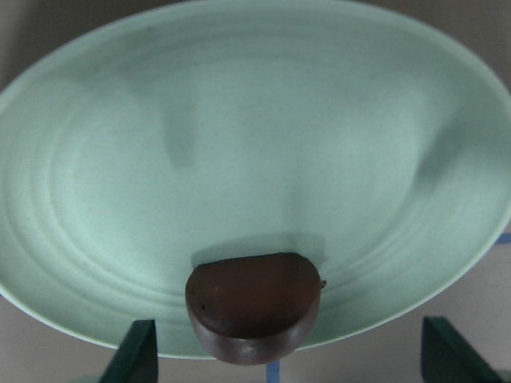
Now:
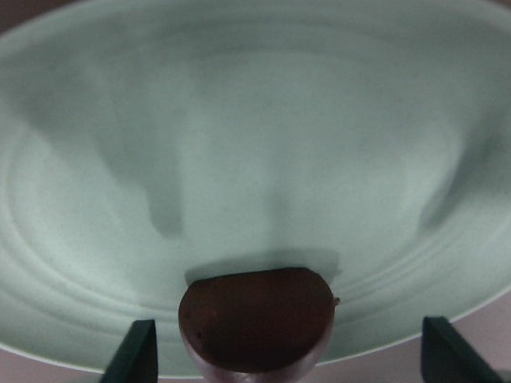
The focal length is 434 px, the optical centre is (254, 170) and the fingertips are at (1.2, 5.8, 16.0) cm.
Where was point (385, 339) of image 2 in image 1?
[369, 321]
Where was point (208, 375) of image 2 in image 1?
[211, 346]
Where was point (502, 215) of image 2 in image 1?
[458, 200]
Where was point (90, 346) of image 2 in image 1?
[107, 323]
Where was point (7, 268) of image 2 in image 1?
[42, 245]
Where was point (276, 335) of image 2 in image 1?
[270, 308]
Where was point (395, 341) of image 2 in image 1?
[377, 322]
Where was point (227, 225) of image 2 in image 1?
[227, 209]
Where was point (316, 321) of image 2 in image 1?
[305, 296]
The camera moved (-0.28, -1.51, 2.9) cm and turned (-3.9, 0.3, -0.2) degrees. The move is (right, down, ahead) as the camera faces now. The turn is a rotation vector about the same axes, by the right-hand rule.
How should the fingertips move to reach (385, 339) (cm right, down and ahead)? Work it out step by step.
In image 1: (369, 321)
Lens distortion: small
Without the rotation = (369, 321) rotated by (3.9, -0.3, 0.2) degrees = (364, 289)
Disparity in y = 289 - 339 = -50 px
Pixels from centre = 289 - 170 = 119 px
Depth = (focal length * move down - pixels from centre * move ahead) / disparity = (434 * (-1.51) - 119 * 2.9) / (-50) = (-655.34 - 345.1) / (-50) = -1000.44 / (-50) = 20.0 cm
Right of the camera = (x - centre x) * depth / focal length = (385 - 254) * 20.0 / 434 = 6.0 cm
Down from the camera = (y - centre y) * depth / focal length = (339 - 170) * 20.0 / 434 = 7.8 cm
From the fingertips = (right, down, depth) - fingertips = (6.0, 7.8, 20.0) - (1.2, 5.8, 16.0) = (4.8, 2.0, 4.0) cm
If I closed now, would that point be between the fingertips? no
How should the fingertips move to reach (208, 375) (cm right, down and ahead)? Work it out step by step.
In image 1: (211, 346)
Lens distortion: small
Without the rotation = (211, 346) rotated by (3.9, -0.3, 0.2) degrees = (209, 312)
Disparity in y = 312 - 375 = -63 px
Pixels from centre = 312 - 170 = 142 px
Depth = (focal length * move down - pixels from centre * move ahead) / disparity = (434 * (-1.51) - 142 * 2.9) / (-63) = (-655.34 - 411.8) / (-63) = -1067.14 / (-63) = 16.9 cm
Right of the camera = (x - centre x) * depth / focal length = (208 - 254) * 16.9 / 434 = -1.8 cm
Down from the camera = (y - centre y) * depth / focal length = (375 - 170) * 16.9 / 434 = 8.0 cm
From the fingertips = (right, down, depth) - fingertips = (-1.8, 8.0, 16.9) - (1.2, 5.8, 16.0) = (-3.0, 2.2, 0.9) cm
If I closed now, would that point be between the fingertips? no
